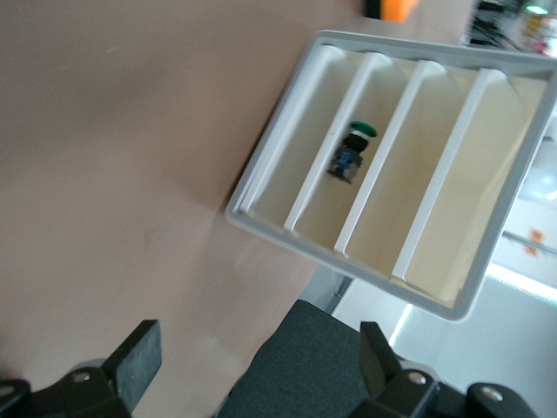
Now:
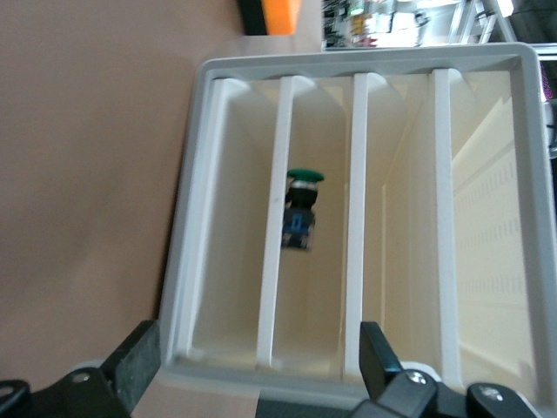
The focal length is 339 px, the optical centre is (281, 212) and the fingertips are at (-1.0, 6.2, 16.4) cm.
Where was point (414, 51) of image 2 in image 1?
[469, 51]
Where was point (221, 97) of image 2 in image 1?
[322, 58]
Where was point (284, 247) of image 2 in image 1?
[330, 172]
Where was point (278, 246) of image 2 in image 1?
[321, 164]
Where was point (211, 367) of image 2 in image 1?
[257, 222]
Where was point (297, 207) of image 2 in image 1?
[349, 148]
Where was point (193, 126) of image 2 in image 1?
[296, 73]
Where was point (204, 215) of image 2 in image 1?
[284, 132]
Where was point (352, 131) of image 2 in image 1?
[399, 101]
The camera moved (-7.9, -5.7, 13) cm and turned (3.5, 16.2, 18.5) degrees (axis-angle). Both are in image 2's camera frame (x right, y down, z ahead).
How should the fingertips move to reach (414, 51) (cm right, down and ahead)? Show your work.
Same point in image 1: (469, 51)
Lens distortion: small
With the camera's turn undone = (469, 51) rotated by (-3.5, -16.2, -18.5) degrees = (307, 57)
Parallax in x = 307 - 414 = -107 px
Pixels from centre = 307 - 281 = 26 px
Depth = (focal length · move right - pixels from centre · move ahead) / parallax = (339 · (-7.9) - 26 · 13) / (-107) = (-2678.1 - 338) / (-107) = -3016.1 / (-107) = 28.2 cm
Right of the camera ≈ 11.2 cm
Down from the camera ≈ -13.6 cm
From the fingertips = (right, down, depth) - fingertips = (11.2, -13.6, 28.2) - (-1.0, 6.2, 16.4) = (12.2, -19.8, 11.8) cm
If I closed now, would that point be between the fingertips? no
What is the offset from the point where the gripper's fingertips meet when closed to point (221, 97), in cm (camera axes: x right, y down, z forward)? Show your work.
Same point in image 1: (322, 58)
Lens distortion: small
With the camera's turn undone = (322, 58) rotated by (-3.5, -16.2, -18.5) degrees = (179, 89)
Parallax in x = 179 - 221 = -42 px
Pixels from centre = 179 - 281 = -102 px
Depth = (focal length · move right - pixels from centre · move ahead) / parallax = (339 · (-7.9) - (-102) · 13) / (-42) = (-2678.1 - (-1326)) / (-42) = -1352.1 / (-42) = 32.2 cm
Right of the camera = (x - centre x) · depth / focal length = (221 - 281) · 32.2 / 339 = -5.7 cm
Down from the camera = (y - centre y) · depth / focal length = (97 - 212) · 32.2 / 339 = -10.9 cm
From the fingertips = (right, down, depth) - fingertips = (-5.7, -10.9, 32.2) - (-1.0, 6.2, 16.4) = (-4.7, -17.1, 15.8) cm
If I closed now, would that point be between the fingertips? no
